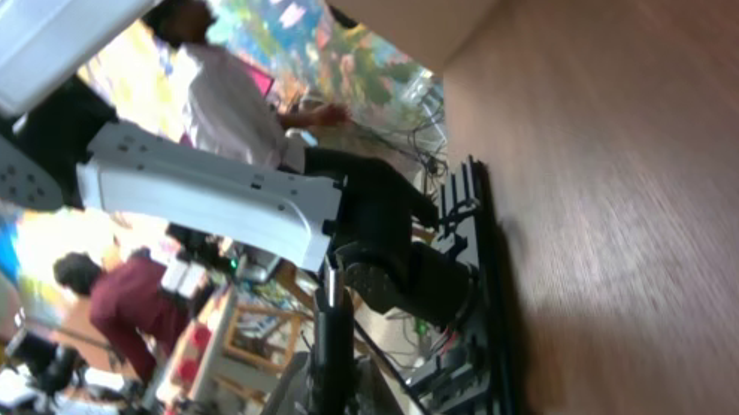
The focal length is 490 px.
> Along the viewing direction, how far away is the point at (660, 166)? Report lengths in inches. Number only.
14.1
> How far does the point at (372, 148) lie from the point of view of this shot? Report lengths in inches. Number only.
103.3
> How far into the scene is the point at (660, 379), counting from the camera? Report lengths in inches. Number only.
11.3
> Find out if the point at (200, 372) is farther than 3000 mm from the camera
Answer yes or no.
No
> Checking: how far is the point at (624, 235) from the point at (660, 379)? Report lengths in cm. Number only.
10.7
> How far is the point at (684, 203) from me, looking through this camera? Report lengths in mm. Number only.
327
